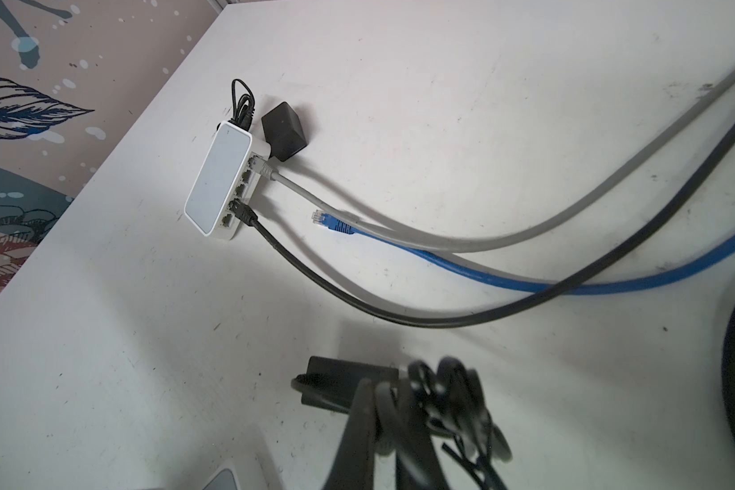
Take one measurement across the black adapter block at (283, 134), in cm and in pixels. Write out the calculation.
Actual span ≈ 5.4 cm
Edge pixels: (275, 107), (290, 156)
Apparent span = sqrt((290 - 275)^2 + (156 - 107)^2) = 51 px
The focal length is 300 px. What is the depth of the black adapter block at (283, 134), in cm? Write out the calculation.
Distance from the camera = focal length * actual span / apparent span = 300 * 5.4 / 51 = 31.8 cm
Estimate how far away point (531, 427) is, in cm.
16.1
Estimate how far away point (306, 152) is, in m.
0.321
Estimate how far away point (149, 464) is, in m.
0.237
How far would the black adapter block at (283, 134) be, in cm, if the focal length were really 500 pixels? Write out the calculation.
Distance from the camera = focal length * actual span / apparent span = 500 * 5.4 / 51 = 52.9 cm
